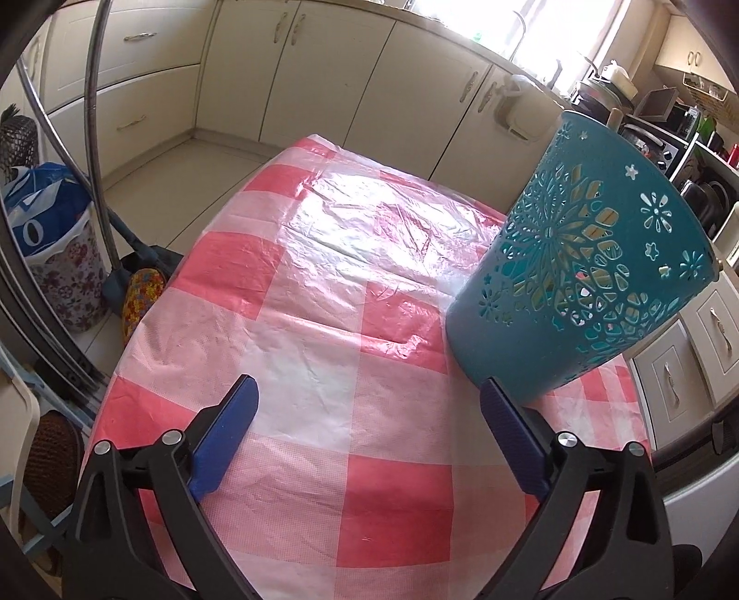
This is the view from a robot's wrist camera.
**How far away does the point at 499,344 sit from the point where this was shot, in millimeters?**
142 millimeters

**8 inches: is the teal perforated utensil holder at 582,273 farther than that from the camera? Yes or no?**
no

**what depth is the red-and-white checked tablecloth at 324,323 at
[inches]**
6.1 inches

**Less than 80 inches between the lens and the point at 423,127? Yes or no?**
yes

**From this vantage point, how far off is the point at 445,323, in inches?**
7.5 inches

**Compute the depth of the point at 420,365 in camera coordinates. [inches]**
6.4 inches

